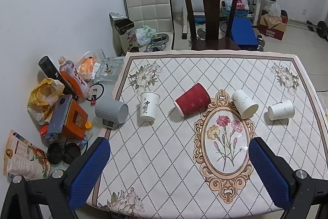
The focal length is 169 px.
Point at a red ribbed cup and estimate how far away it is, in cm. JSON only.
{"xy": [192, 99], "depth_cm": 55.0}
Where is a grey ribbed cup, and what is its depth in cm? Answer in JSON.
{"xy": [111, 110], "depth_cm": 53.8}
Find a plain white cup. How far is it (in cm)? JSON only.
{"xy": [245, 103], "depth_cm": 52.7}
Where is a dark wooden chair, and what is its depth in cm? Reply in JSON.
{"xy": [211, 12], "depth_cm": 121.8}
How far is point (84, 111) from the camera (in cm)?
59.8
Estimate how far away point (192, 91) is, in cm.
55.9
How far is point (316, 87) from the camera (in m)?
1.432
